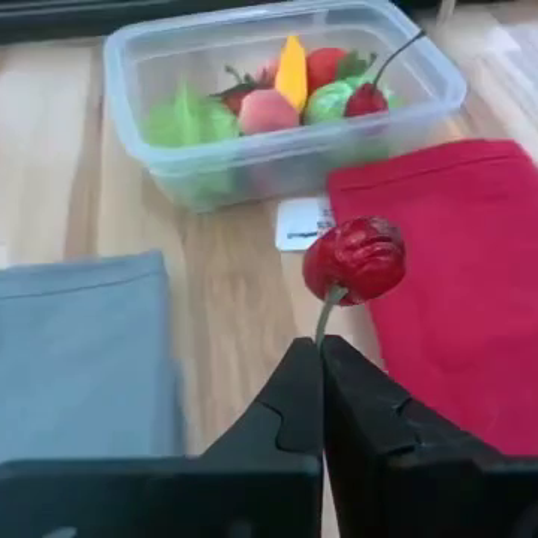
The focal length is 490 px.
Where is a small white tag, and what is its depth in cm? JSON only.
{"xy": [304, 221], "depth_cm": 25.2}
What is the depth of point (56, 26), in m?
0.359
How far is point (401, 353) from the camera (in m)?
0.195
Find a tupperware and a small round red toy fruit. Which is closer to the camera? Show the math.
Tupperware: at (277, 97), depth ≈ 24.1 cm
Small round red toy fruit: at (354, 257), depth ≈ 11.6 cm
Comparison: 11.6 < 24.1
Closer: small round red toy fruit
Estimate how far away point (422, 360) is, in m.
0.194
